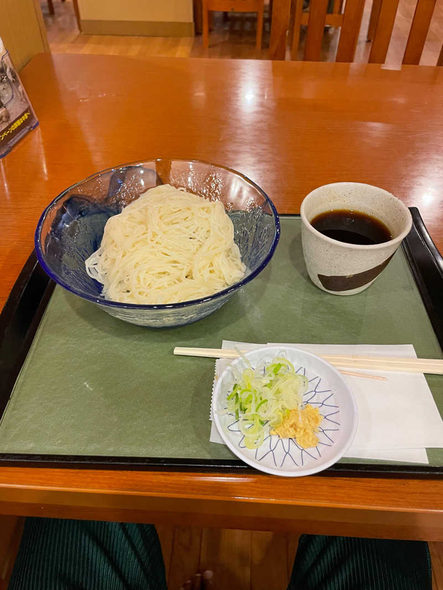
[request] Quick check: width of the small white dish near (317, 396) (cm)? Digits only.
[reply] 9.3
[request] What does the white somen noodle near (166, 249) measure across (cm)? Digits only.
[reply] 11.7
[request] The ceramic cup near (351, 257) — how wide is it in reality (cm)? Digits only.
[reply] 8.9
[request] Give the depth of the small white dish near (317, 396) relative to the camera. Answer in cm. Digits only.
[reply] 42.5
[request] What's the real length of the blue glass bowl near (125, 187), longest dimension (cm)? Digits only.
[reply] 19.8
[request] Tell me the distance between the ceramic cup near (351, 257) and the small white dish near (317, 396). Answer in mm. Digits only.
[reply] 108
